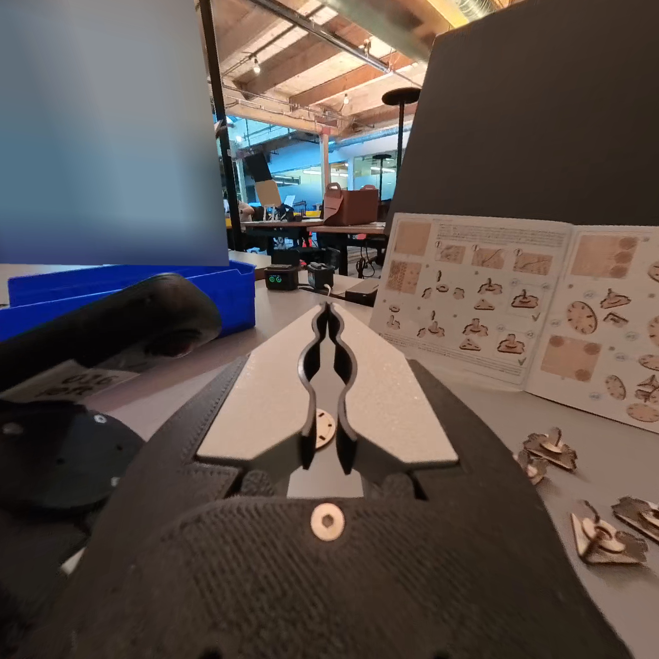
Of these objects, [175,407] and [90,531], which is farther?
[175,407]

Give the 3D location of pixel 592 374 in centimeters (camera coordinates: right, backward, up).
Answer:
(24.2, -25.6, -4.2)

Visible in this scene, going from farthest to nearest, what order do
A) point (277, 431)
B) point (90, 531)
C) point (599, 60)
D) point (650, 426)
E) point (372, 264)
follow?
1. point (372, 264)
2. point (599, 60)
3. point (650, 426)
4. point (90, 531)
5. point (277, 431)

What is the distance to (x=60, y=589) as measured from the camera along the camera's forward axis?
80 millimetres

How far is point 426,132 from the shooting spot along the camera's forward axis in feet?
1.263

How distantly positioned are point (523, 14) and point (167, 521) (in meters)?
0.549

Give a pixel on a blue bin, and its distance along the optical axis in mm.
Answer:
[235, 300], 422 mm

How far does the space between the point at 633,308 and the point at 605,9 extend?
0.999 ft

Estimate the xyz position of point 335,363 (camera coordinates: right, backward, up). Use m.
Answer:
(0.003, -0.115, -0.014)

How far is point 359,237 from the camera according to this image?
2.302 m

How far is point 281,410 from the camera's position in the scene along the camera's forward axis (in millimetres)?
76

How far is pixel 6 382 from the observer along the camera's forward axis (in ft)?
0.342

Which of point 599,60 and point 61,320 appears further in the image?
point 599,60

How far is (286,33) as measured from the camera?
4.196 meters

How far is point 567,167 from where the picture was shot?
0.941ft

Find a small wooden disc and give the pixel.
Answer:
(322, 434)

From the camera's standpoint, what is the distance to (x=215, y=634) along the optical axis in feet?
0.125

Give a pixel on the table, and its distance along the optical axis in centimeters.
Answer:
(505, 411), 26.3 centimeters

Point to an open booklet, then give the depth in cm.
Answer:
(475, 296), 30.4 cm

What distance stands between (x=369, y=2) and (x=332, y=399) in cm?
388.5

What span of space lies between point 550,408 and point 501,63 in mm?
400
